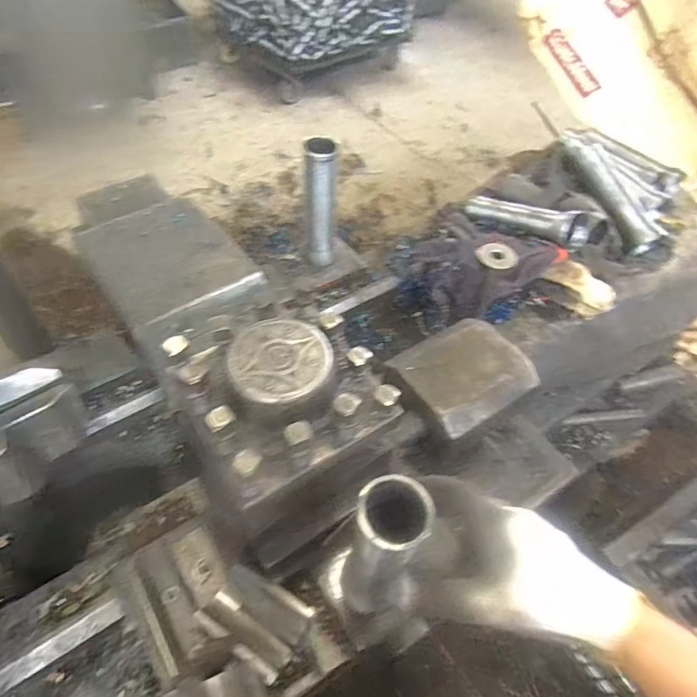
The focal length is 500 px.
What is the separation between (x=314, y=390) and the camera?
0.39 metres

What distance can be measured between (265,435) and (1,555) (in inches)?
17.82

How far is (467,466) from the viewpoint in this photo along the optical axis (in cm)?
59.7

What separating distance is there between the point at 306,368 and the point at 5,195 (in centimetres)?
235.3

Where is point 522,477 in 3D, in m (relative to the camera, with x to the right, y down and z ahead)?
(0.204, 0.151, 0.593)

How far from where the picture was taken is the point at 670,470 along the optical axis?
1547 millimetres

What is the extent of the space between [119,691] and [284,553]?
0.25 m

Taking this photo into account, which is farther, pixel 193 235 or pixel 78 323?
pixel 78 323

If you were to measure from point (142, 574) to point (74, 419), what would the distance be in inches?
6.76

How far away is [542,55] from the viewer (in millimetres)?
1177

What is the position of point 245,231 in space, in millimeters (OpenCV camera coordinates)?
(-418, -472, 2008)

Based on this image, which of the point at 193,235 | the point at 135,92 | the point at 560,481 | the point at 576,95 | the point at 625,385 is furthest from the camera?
the point at 135,92

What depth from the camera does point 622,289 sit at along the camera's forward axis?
0.80m

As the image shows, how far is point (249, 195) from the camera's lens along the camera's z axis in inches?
88.20

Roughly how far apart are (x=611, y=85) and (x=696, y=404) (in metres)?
1.14

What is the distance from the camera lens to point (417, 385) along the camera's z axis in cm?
53.6

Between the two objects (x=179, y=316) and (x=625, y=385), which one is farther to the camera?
(x=625, y=385)

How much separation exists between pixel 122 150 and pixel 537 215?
232.1 cm

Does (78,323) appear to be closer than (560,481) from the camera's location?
No

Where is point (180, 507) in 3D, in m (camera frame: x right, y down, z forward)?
(-0.188, 0.177, 0.558)

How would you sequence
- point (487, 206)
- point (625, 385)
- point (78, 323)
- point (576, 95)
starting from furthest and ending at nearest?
point (78, 323) > point (576, 95) > point (625, 385) > point (487, 206)

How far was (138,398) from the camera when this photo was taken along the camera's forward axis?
645mm

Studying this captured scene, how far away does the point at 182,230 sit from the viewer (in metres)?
0.72
